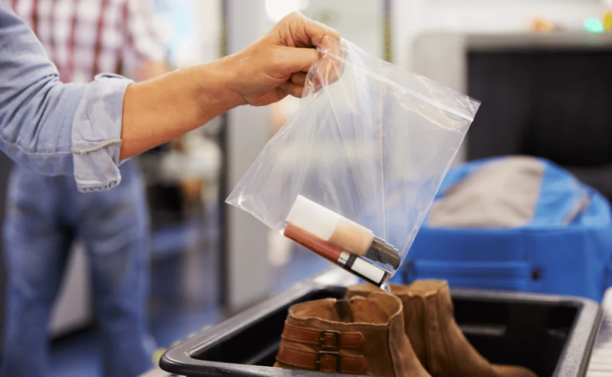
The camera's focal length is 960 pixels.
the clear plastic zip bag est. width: 200 millimetres
